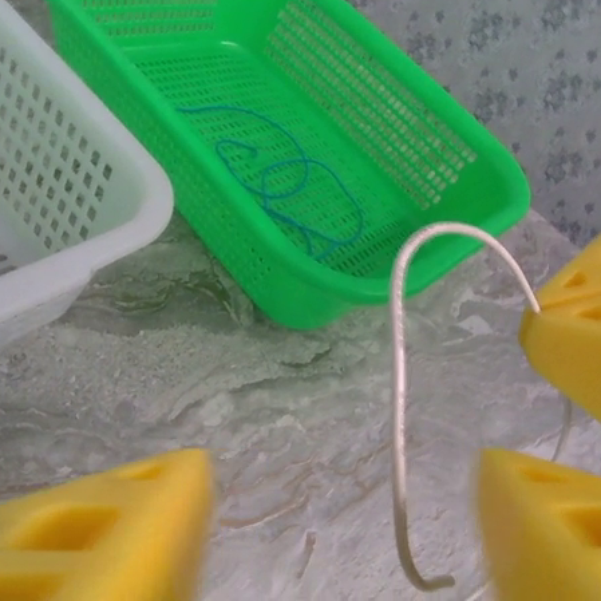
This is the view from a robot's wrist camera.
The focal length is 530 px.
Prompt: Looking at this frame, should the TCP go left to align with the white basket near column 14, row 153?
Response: Yes

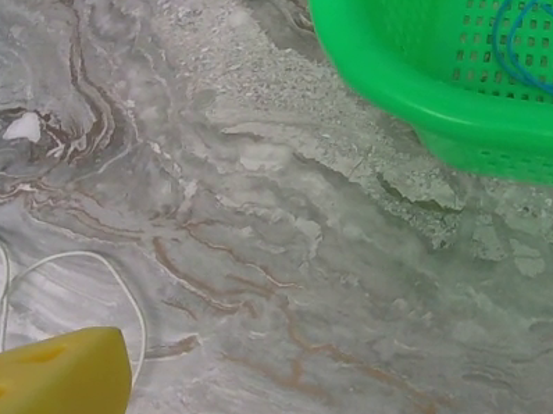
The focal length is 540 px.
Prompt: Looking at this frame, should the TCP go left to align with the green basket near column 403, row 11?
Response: No

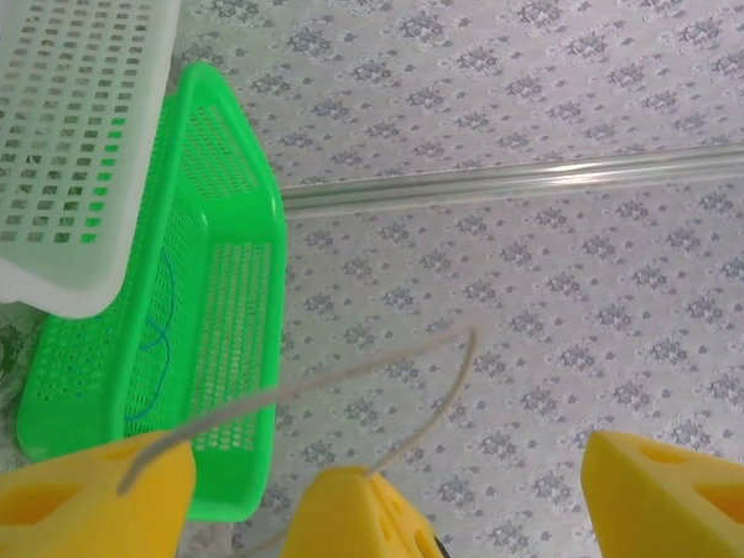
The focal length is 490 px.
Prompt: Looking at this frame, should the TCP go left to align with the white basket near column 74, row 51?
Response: Yes

